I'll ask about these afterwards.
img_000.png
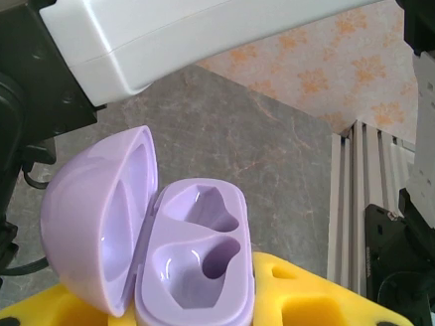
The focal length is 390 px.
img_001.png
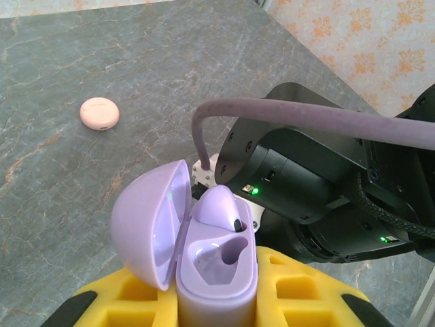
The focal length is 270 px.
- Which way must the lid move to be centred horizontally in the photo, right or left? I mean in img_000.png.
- right
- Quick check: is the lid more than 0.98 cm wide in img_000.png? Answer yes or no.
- yes
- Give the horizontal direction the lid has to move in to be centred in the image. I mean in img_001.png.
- right
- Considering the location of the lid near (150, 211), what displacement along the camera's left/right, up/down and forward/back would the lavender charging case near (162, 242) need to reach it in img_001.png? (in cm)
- 0.3 cm to the left, 0.8 cm up, 0.0 cm back
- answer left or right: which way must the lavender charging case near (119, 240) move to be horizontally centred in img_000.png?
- right
